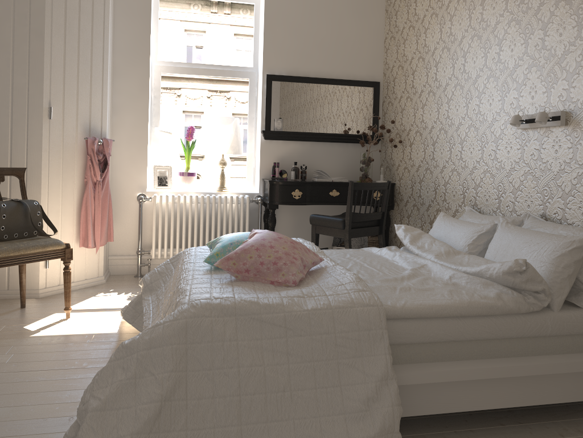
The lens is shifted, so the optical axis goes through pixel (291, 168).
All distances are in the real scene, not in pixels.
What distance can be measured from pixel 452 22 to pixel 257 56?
185 centimetres

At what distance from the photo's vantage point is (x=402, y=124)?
13.8 feet

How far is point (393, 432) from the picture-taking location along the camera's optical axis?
1576mm

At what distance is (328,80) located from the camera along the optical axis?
4.51 meters

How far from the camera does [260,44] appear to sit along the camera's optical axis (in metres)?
4.55

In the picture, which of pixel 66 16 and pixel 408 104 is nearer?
pixel 66 16

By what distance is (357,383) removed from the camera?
63.7 inches

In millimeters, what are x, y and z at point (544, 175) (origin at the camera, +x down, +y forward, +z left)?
(39, 2558, -1286)

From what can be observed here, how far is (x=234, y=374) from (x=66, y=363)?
1.23m

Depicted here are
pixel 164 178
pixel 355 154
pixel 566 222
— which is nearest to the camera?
pixel 566 222

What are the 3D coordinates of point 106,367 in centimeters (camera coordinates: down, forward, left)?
(61, 154, 57)

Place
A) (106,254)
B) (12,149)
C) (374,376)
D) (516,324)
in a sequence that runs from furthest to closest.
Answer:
1. (106,254)
2. (12,149)
3. (516,324)
4. (374,376)

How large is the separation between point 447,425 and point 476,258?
2.46ft

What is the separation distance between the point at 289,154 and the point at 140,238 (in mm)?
1443

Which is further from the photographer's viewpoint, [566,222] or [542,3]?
[542,3]

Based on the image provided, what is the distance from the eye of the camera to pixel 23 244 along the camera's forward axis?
9.27 feet

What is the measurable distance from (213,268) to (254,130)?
254 cm

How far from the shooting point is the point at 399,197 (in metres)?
4.22

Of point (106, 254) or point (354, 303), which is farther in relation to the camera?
point (106, 254)

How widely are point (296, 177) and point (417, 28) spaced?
1.55 m

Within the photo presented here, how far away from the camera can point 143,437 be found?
1402 millimetres

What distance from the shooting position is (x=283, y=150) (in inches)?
175

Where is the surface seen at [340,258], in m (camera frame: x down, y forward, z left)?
(0.48, 2.65, -0.26)
